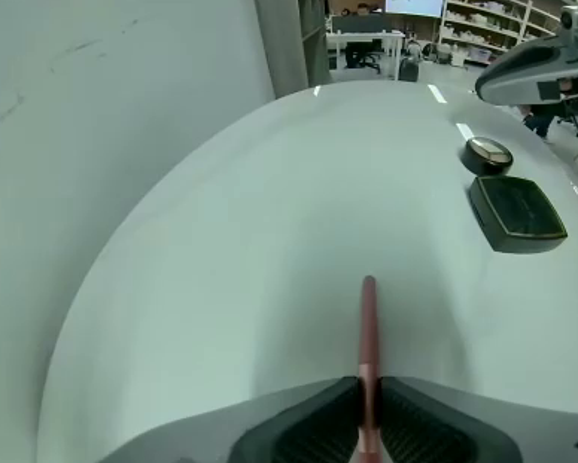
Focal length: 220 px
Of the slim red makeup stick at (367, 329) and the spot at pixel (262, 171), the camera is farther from the spot at pixel (262, 171).
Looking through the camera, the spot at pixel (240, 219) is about 0.188 m away.
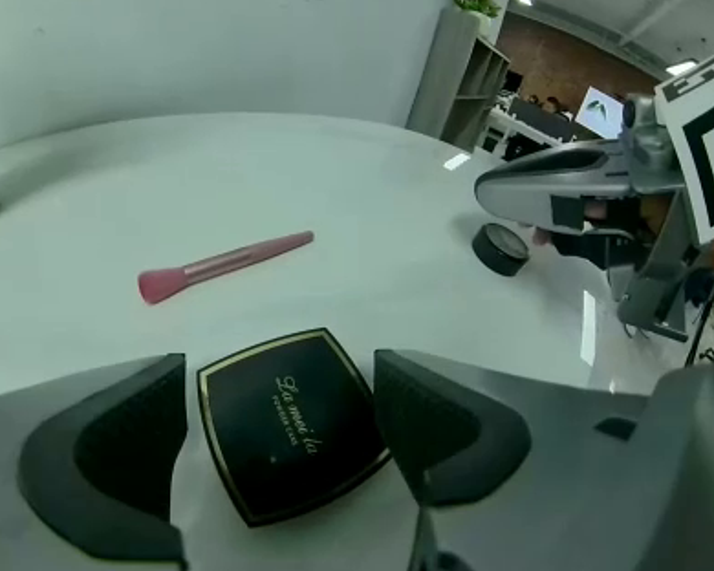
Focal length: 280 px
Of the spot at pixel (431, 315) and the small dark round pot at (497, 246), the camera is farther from the small dark round pot at (497, 246).
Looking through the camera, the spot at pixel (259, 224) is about 0.187 m away.
